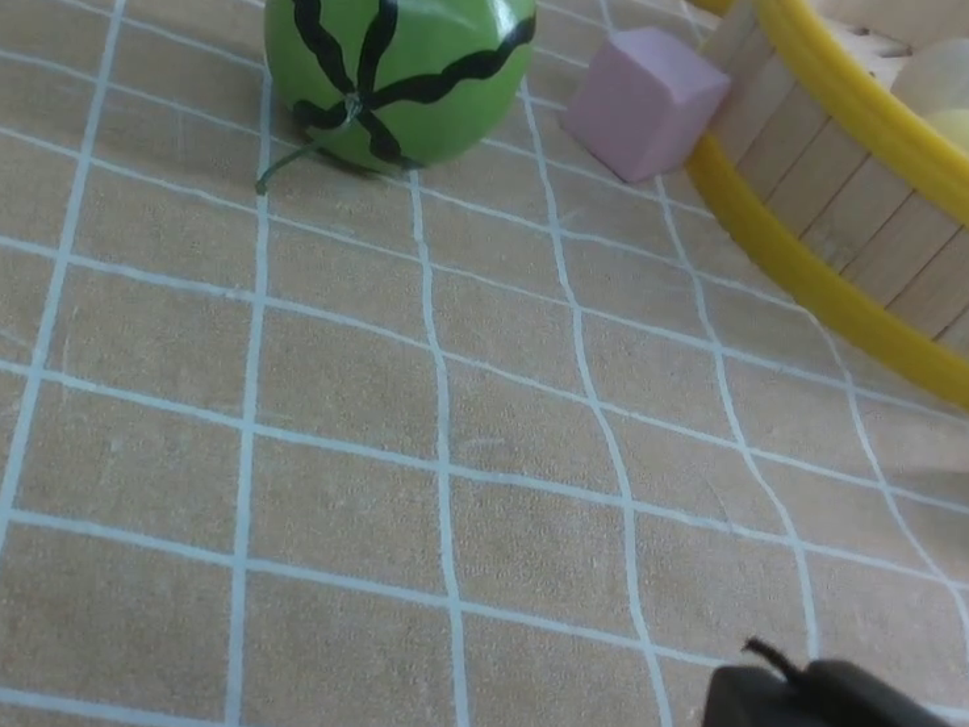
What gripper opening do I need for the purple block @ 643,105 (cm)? 4.5 centimeters
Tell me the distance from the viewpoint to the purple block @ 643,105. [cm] 39.1 centimeters
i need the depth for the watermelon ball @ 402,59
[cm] 30.2 centimeters
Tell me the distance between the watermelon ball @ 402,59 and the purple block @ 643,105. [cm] 12.4 centimeters
